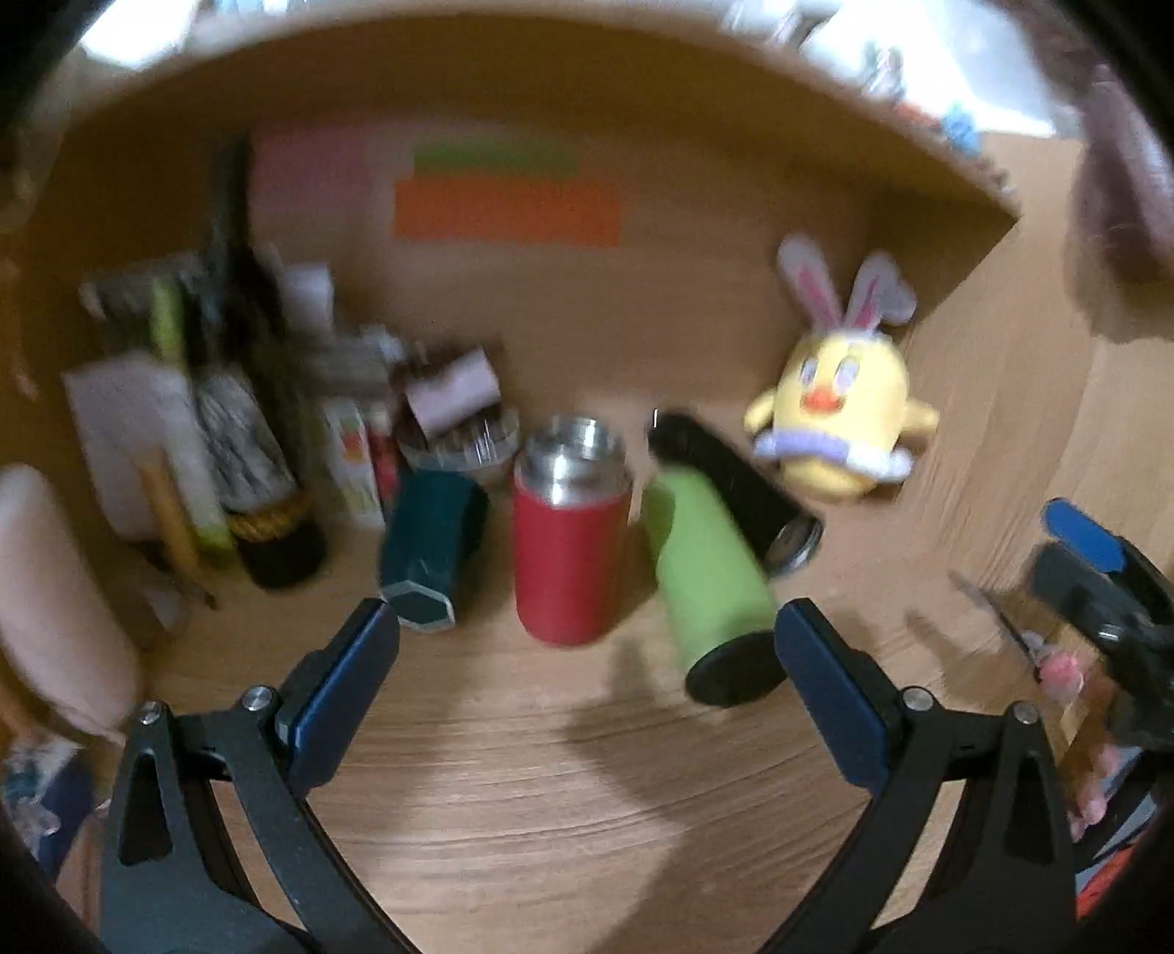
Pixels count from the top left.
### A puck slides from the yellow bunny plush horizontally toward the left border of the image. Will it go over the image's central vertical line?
yes

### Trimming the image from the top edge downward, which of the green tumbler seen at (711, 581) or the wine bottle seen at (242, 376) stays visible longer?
the green tumbler

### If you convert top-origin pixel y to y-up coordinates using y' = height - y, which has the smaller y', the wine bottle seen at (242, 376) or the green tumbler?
the green tumbler

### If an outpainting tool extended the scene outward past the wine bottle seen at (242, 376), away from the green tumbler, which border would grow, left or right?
left

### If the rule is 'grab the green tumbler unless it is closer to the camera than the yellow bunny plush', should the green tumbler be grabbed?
no

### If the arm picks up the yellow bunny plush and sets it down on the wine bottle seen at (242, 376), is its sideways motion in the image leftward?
yes

